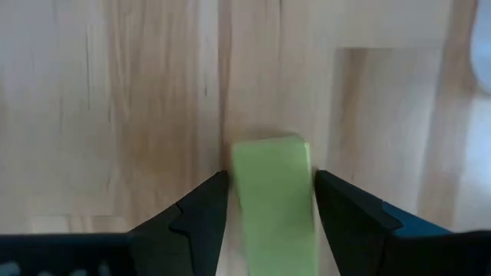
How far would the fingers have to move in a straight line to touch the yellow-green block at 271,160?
About 0.016 metres from the yellow-green block at 271,160.

